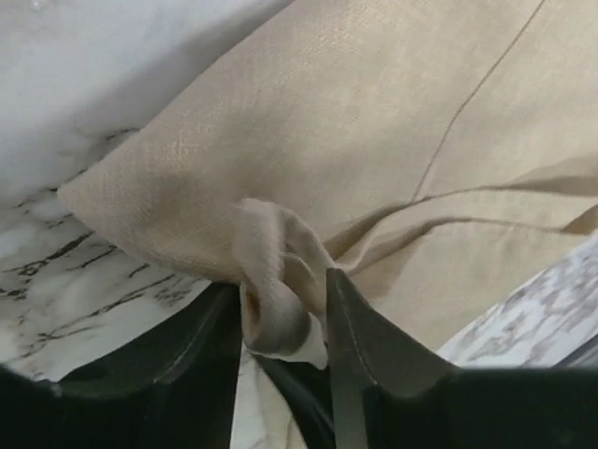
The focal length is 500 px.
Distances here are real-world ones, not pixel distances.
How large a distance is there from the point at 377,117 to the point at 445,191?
67 millimetres

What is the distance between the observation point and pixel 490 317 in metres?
0.35

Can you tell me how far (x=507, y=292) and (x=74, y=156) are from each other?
246 millimetres

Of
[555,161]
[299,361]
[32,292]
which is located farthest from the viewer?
[555,161]

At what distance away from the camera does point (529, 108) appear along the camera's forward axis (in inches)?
9.31

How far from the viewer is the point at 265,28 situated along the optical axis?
0.14 meters

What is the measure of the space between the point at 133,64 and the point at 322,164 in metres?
0.07

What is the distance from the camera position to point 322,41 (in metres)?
0.15

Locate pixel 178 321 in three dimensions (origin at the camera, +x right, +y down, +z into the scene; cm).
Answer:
(-2.4, 1.9, 10.0)

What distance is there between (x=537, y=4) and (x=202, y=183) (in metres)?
0.16

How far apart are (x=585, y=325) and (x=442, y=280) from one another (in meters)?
0.36

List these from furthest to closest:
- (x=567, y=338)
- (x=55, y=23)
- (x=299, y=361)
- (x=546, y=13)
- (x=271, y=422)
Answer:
(x=567, y=338)
(x=271, y=422)
(x=546, y=13)
(x=299, y=361)
(x=55, y=23)

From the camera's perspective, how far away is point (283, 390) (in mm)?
194

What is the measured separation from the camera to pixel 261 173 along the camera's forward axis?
0.17 meters

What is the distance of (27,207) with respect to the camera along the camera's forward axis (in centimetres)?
13.1

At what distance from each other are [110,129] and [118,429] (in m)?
0.10

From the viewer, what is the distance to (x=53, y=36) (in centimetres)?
11.5

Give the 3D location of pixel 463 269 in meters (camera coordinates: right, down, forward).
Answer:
(0.085, 0.023, 0.256)

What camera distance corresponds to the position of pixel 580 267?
415mm

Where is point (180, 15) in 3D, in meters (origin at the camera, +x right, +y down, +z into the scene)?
(-0.031, -0.054, 0.129)

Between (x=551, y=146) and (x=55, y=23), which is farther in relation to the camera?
(x=551, y=146)

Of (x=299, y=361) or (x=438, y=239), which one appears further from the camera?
(x=438, y=239)

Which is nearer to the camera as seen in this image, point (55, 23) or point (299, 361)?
point (55, 23)
